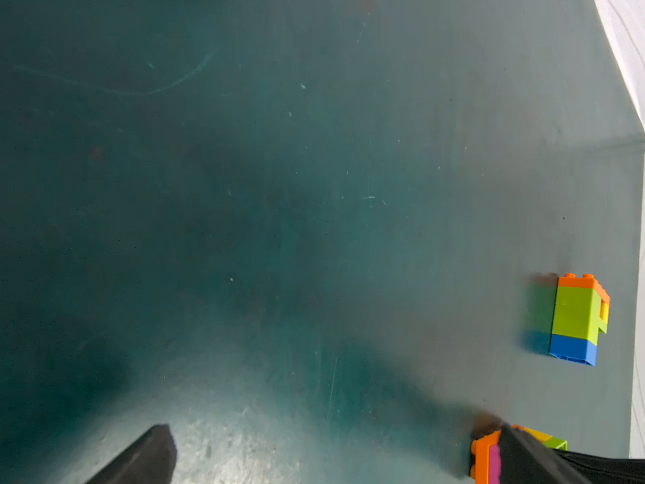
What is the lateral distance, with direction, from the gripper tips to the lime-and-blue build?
Roughly 23.6cm to the right.
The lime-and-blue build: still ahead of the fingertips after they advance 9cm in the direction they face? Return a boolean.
True
